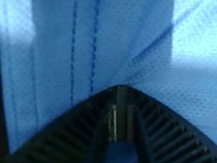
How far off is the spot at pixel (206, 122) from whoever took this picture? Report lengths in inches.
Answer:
5.2 inches
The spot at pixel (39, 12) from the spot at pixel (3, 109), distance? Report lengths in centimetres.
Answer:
3.7 centimetres
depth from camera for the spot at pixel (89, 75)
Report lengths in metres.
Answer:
0.122 metres
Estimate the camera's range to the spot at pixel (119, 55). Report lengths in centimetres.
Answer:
11.9 centimetres
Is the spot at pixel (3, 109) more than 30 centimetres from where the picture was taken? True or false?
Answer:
False
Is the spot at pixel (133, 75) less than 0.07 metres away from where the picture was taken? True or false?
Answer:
False
